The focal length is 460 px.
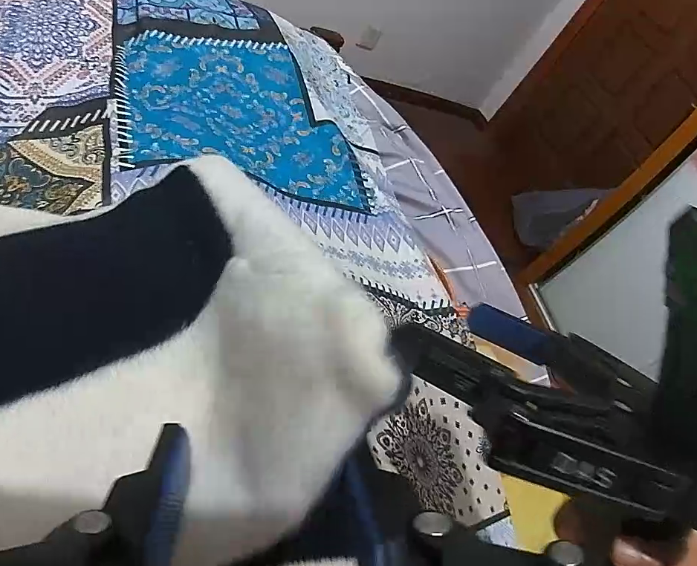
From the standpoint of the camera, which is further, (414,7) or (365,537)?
(414,7)

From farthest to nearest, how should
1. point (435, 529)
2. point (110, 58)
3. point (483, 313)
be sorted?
1. point (110, 58)
2. point (483, 313)
3. point (435, 529)

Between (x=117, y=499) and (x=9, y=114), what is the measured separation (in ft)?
1.44

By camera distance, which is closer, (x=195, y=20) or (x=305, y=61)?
(x=195, y=20)

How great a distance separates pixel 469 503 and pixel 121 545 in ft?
1.15

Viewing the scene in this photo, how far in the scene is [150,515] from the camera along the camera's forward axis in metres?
0.07

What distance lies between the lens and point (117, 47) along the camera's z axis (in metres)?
0.43

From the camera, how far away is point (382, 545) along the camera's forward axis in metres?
0.08

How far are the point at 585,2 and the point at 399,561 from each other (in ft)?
7.83

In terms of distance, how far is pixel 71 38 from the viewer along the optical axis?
0.40 m

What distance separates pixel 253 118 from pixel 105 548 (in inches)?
18.66

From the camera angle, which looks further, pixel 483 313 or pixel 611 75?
pixel 611 75

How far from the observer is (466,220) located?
1.963ft

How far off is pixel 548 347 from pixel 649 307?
1151 mm

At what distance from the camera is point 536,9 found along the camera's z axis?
1747 mm

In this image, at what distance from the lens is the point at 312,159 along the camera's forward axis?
47.9 cm

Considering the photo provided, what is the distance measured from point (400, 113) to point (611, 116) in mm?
965

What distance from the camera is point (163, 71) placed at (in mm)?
435

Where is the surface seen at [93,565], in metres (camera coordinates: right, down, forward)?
(-0.041, 0.048, 0.058)

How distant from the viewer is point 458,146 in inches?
78.72

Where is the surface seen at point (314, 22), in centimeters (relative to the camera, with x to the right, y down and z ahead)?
(-8.2, -94.1, 145.8)

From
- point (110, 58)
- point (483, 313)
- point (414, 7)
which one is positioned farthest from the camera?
point (414, 7)

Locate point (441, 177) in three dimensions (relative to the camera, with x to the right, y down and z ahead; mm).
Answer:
(138, -153, 643)
